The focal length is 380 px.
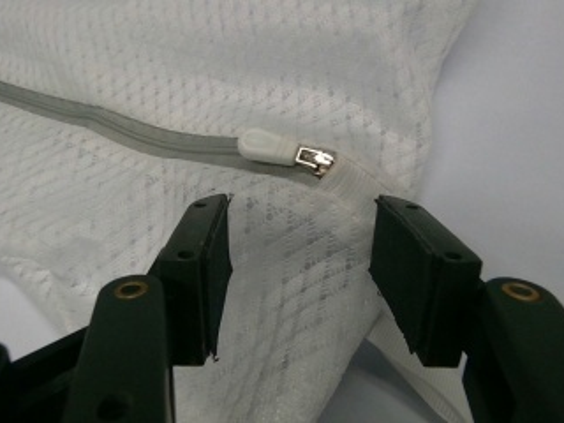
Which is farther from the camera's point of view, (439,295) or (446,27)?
(446,27)

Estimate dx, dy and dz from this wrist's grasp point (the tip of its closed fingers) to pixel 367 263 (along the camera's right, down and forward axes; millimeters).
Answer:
(20, 9, 2)

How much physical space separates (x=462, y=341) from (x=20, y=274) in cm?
14.3

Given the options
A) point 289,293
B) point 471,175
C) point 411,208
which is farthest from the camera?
point 471,175

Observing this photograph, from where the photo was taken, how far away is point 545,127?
15.2cm

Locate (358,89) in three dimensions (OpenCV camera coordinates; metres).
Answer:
(0.029, -0.046, 0.146)

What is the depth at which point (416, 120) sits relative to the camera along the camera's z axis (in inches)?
5.49

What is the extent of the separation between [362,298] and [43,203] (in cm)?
13.8

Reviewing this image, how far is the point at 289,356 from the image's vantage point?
10.6 centimetres

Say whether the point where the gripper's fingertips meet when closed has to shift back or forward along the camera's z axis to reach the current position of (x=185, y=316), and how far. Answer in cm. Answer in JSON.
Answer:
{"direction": "back", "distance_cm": 4.0}

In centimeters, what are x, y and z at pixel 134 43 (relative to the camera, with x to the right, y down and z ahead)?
(-6.6, -7.6, 16.9)

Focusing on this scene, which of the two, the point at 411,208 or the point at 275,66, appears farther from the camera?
the point at 275,66

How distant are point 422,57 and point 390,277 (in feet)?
0.313

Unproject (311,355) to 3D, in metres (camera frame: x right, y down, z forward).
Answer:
(0.008, 0.039, 0.105)

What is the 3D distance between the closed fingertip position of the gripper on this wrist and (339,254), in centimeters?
1.6

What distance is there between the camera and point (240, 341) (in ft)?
0.363

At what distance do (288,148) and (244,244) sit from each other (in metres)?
0.037

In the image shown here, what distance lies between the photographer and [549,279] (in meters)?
0.130

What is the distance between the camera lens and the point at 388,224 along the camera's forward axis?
0.308 ft

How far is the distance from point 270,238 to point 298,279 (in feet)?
0.057

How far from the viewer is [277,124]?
0.475 ft

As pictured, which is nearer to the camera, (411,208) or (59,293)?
(411,208)

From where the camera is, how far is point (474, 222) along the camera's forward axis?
13.8cm

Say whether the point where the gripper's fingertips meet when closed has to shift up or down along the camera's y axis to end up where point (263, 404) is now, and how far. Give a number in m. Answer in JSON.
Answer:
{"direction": "down", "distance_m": 0.045}

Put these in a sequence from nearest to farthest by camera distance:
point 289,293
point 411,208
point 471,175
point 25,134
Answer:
1. point 411,208
2. point 289,293
3. point 471,175
4. point 25,134

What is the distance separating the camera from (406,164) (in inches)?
5.37

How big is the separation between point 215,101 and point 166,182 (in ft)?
0.128
